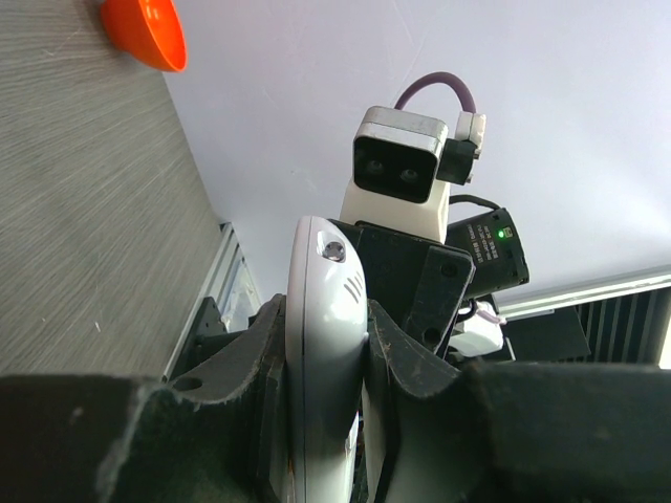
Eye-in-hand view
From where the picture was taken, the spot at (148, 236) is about 43 centimetres away.
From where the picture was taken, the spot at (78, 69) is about 36 centimetres away.
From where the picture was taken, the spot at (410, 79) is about 62 centimetres away.
